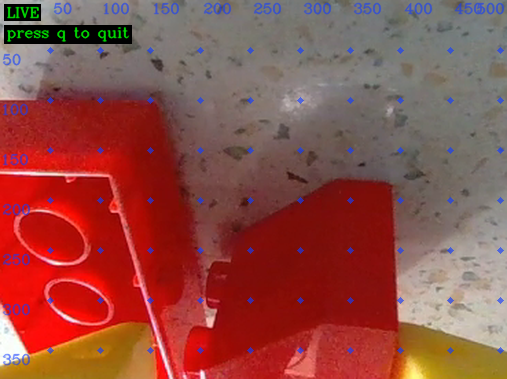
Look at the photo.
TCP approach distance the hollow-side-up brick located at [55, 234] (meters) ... 0.006
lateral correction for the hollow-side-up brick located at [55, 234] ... left
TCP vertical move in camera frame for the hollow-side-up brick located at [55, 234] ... up
